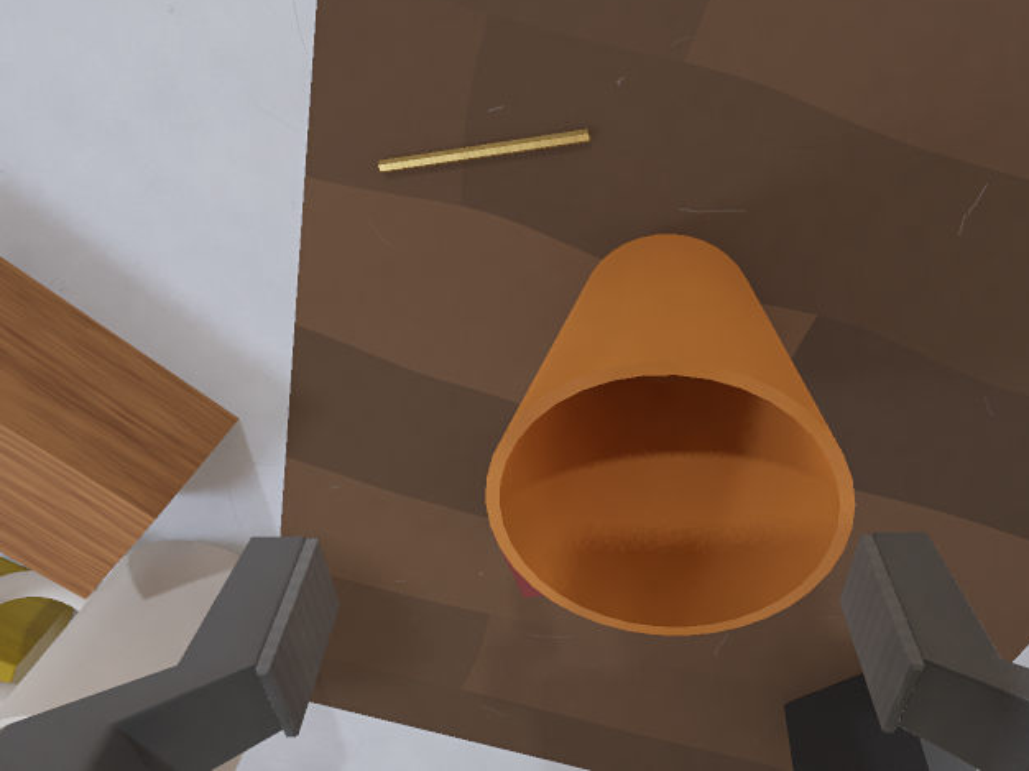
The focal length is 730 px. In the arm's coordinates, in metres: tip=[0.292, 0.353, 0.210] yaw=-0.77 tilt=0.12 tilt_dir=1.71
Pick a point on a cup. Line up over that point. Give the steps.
Cup: at (669, 454)
Spot straight below the gripper: (624, 276)
Error right in the image: about 0.016 m
Error up in the image: about -0.043 m
Image right, in the arm's axes = (cos(yaw), sin(yaw)) = (cos(-0.77), sin(-0.77)) = (0.718, -0.696)
Image up, in the arm's axes = (-sin(yaw), cos(yaw)) = (0.696, 0.718)
Move = error right * image right + error up * image up = 0.016 * (0.718, -0.696) + (-0.043) * (0.696, 0.718) = (-0.018, -0.042) m
Target = tip + move = (0.292, 0.353) + (-0.018, -0.042) = (0.274, 0.311) m
Length of the move = sqrt((-0.018)^2 + (-0.042)^2) = 0.046 m
Lined up before moving (within 0.02 m)? 0.046 >= 0.02, so no
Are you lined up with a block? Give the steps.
Block: at (86, 436)
Spot straight below the gripper: (624, 276)
Error right in the image: about -0.164 m
Error up in the image: about -0.045 m
Image right, in the arm's axes = (cos(yaw), sin(yaw)) = (cos(-0.77), sin(-0.77)) = (0.718, -0.696)
Image up, in the arm's axes = (-sin(yaw), cos(yaw)) = (0.696, 0.718)
Move = error right * image right + error up * image up = -0.164 * (0.718, -0.696) + (-0.045) * (0.696, 0.718) = (-0.149, 0.082) m
Target = tip + move = (0.292, 0.353) + (-0.149, 0.082) = (0.143, 0.435) m
Length of the move = sqrt((-0.149)^2 + 0.082^2) = 0.170 m
Lined up (within 0.02 m)? 0.170 >= 0.02, so no
